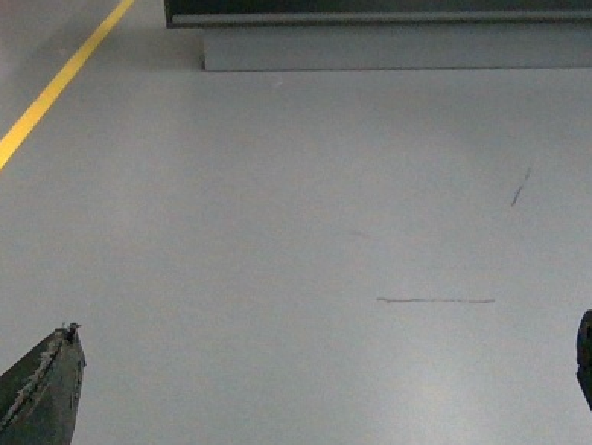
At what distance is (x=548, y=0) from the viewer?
5.486 feet

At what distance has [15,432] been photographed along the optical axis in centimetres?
7.8

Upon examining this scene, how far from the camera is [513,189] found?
4.087 ft

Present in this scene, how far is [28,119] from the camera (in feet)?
4.970
